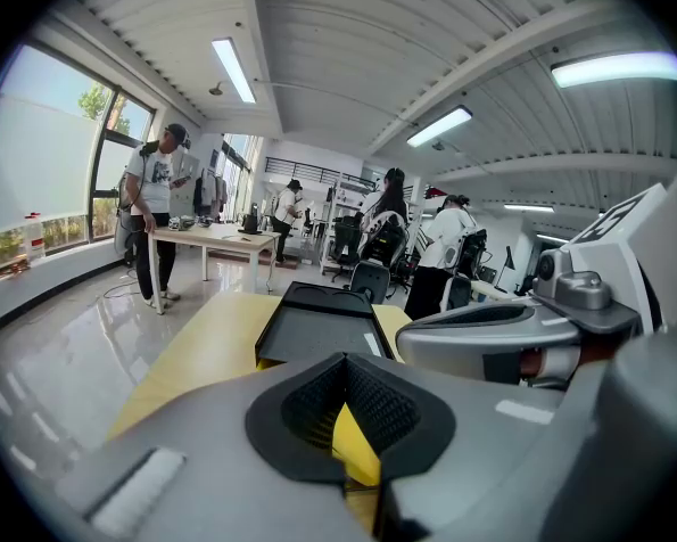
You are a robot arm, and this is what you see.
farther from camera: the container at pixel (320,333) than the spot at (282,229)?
no
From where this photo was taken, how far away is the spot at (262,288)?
218 cm
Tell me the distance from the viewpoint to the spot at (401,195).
146 cm
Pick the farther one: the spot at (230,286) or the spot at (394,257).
the spot at (230,286)
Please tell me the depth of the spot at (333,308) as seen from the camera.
44 cm
